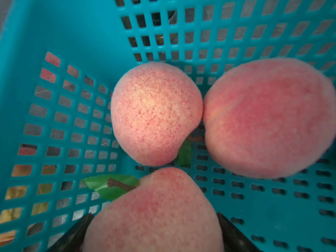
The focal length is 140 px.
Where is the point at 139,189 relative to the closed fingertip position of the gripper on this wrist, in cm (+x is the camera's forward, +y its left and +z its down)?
(-1.8, 0.7, -1.7)

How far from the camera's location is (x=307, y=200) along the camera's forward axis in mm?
123

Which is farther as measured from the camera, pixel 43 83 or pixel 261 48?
pixel 261 48

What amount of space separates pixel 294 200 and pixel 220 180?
0.055 meters

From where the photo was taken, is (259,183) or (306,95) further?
(259,183)

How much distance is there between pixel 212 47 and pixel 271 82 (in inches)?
1.88

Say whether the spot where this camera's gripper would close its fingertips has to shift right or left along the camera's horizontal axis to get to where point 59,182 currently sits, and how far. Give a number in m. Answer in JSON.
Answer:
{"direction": "left", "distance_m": 0.062}

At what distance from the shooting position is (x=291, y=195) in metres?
0.125

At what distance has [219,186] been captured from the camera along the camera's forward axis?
0.435 ft

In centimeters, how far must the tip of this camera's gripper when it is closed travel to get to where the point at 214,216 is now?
3.8

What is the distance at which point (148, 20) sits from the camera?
9.2cm

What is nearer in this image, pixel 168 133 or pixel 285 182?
pixel 168 133

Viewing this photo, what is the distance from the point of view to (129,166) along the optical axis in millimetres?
145

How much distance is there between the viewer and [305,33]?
0.092 m

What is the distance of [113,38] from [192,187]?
111 mm

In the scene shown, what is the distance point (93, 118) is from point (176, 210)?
88 mm

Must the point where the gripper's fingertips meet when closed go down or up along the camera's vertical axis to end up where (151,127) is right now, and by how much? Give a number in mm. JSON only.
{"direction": "up", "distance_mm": 49}

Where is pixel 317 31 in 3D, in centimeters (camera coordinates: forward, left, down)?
(9.4, -8.8, -5.3)

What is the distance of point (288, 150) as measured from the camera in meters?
0.075

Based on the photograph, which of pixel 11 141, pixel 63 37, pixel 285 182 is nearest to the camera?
pixel 11 141

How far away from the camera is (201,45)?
104 millimetres

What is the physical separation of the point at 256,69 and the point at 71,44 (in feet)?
0.383

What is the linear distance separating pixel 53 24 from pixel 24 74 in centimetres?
3.4

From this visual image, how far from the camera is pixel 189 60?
0.116m

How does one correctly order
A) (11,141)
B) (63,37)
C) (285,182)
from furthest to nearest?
(285,182)
(63,37)
(11,141)

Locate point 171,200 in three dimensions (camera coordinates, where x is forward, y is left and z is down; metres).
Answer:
(0.070, -0.001, 0.035)

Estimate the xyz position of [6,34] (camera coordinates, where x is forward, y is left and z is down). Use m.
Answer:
(0.065, 0.085, -0.045)
